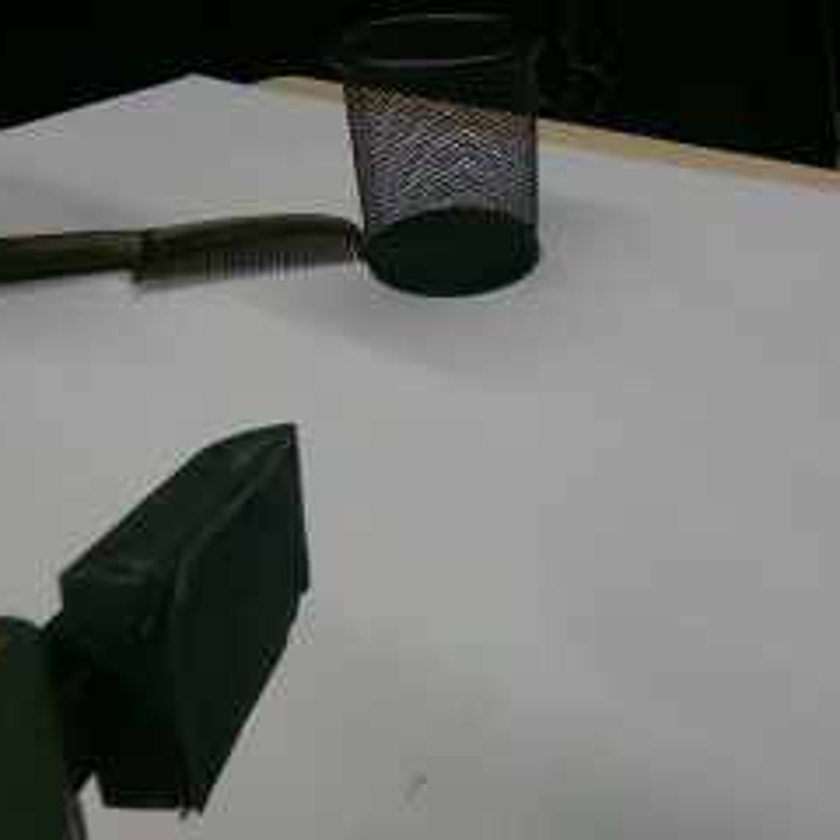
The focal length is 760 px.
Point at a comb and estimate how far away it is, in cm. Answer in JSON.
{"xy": [253, 243], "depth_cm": 36.6}
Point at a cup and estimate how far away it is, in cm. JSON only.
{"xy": [435, 68], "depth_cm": 27.5}
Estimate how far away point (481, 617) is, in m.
0.206
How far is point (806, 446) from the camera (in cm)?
25.7
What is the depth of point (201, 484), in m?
0.077
